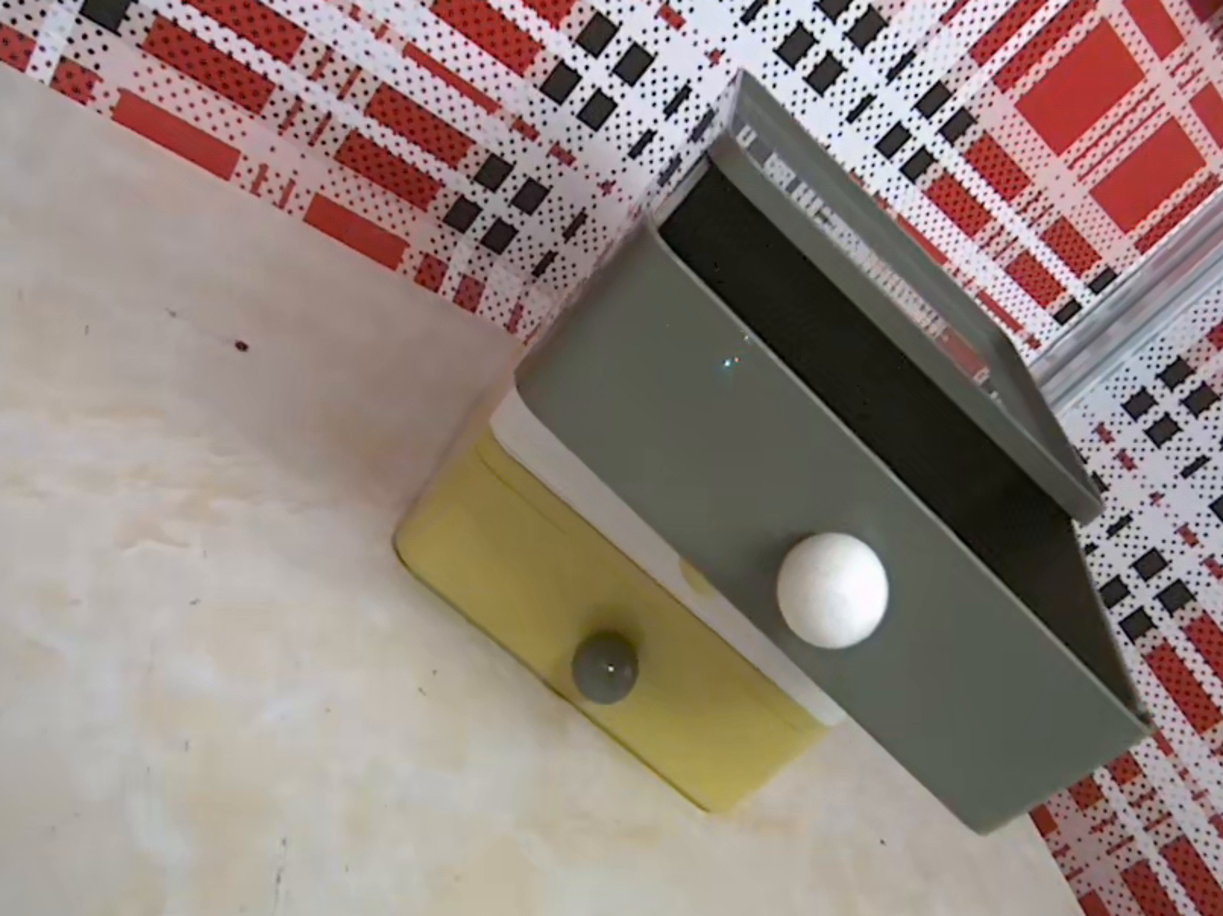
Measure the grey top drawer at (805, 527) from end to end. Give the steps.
Real size ≈ 18.8 cm
Edges: (576, 304), (1067, 783)
Size in pixels = √((1067 - 576)² + (783 - 304)²) = 686 px
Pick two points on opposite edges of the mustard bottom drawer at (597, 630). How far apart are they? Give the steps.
Real size ≈ 19.6 cm
Edges: (431, 486), (768, 779)
Size in pixels = √((768 - 431)² + (779 - 486)²) = 447 px
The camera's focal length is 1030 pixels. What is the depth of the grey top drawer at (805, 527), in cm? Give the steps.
Distance from the camera = focal length · real size / size in pixels = 1030 · 18.8 / 686 = 28.2 cm
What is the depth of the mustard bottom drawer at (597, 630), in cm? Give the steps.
Distance from the camera = focal length · real size / size in pixels = 1030 · 19.6 / 447 = 45.2 cm
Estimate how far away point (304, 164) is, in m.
0.61
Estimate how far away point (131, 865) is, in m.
0.28
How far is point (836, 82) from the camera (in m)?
0.66
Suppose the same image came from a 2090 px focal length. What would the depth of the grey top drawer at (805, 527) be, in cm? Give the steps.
Distance from the camera = focal length · real size / size in pixels = 2090 · 18.8 / 686 = 57.3 cm
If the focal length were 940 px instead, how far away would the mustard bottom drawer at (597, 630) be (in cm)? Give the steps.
Distance from the camera = focal length · real size / size in pixels = 940 · 19.6 / 447 = 41.2 cm
